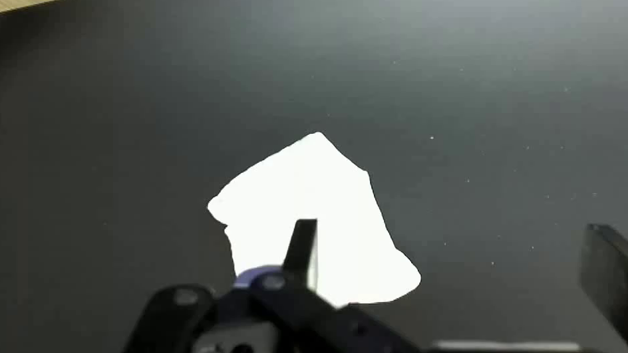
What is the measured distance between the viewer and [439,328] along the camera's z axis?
1.733ft

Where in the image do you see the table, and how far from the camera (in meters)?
(531, 109), 0.487 meters

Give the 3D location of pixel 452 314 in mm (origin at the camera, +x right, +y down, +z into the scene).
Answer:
(152, 152, 524)

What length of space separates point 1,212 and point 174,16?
28.1 cm

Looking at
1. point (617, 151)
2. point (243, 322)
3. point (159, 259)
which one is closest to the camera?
point (243, 322)

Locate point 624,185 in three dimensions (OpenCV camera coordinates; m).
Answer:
(0.327, 0.010, 0.486)

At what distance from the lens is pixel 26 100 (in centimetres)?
53.8

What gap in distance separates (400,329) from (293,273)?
0.44m

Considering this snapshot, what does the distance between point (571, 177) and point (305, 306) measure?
0.47m

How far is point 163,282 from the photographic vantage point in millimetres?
550

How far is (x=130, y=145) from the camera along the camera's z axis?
1.747ft

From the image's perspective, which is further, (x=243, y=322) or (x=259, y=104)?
(x=259, y=104)

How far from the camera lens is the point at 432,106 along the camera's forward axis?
497mm

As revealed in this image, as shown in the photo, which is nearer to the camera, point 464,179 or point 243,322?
point 243,322

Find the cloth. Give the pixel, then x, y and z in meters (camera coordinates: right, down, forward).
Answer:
(321, 198), at (0.009, 0.023, 0.521)

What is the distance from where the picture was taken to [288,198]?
0.52 m

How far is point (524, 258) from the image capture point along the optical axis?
0.51 meters

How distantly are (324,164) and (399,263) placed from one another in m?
0.14

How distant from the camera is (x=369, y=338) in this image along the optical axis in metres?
0.09
